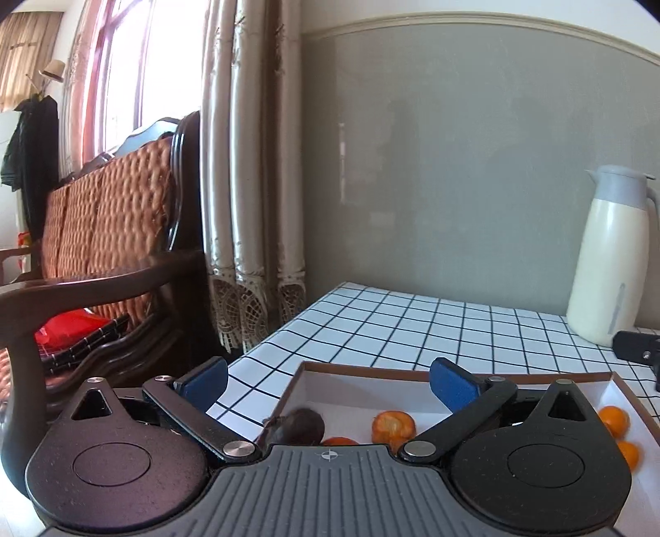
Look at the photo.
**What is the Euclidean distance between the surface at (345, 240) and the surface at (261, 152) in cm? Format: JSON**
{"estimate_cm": 24.5}

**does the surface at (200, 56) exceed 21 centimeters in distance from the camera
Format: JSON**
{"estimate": true}

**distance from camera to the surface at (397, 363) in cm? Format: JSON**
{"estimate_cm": 35.4}

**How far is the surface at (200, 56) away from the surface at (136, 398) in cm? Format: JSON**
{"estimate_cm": 75.5}

